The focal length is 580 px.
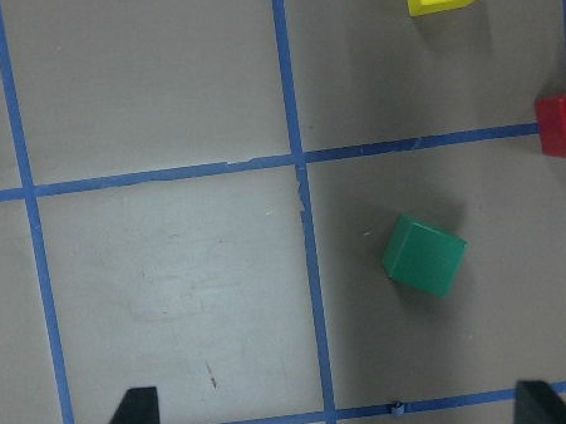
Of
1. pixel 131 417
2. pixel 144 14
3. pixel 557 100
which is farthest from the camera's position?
pixel 144 14

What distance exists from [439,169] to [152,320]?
288mm

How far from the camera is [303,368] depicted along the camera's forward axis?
53.5 cm

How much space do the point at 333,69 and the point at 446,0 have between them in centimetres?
10.6

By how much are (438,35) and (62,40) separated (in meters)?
0.320

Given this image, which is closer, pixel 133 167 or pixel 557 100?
pixel 557 100

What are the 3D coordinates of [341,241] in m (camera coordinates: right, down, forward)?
(0.052, 0.026, 0.516)

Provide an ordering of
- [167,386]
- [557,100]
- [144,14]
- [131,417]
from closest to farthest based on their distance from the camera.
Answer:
1. [131,417]
2. [557,100]
3. [144,14]
4. [167,386]

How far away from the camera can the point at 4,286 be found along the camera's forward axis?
52.5cm

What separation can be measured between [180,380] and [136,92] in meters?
0.262

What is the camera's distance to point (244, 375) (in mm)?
537

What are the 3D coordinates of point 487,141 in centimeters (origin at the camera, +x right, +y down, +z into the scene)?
(17.7, -6.1, 50.1)

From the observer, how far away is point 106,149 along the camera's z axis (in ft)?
1.657

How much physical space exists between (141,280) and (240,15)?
24.7cm

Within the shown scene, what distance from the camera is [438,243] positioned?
46.7 cm

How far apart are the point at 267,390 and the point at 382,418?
4.25 inches

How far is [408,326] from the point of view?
52.8cm

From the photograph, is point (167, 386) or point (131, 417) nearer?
point (131, 417)

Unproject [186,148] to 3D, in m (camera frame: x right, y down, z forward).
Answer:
(-0.084, -0.055, 0.504)

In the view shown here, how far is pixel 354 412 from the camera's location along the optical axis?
1.776 feet

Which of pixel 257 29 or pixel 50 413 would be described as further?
pixel 50 413

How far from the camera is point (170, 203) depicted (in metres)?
0.512

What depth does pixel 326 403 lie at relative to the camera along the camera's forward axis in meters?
0.540
